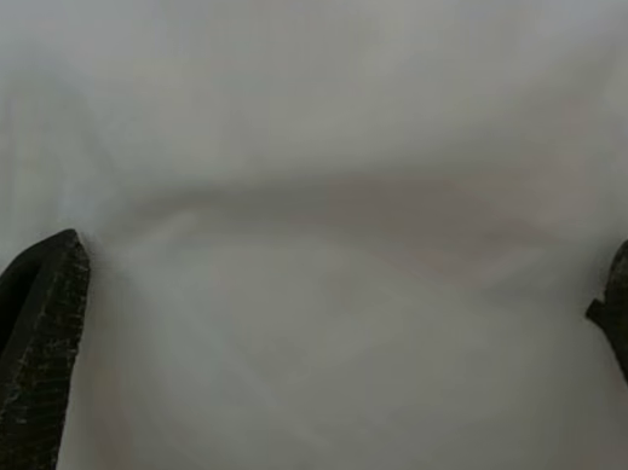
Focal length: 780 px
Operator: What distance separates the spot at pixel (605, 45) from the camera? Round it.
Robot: 13cm.
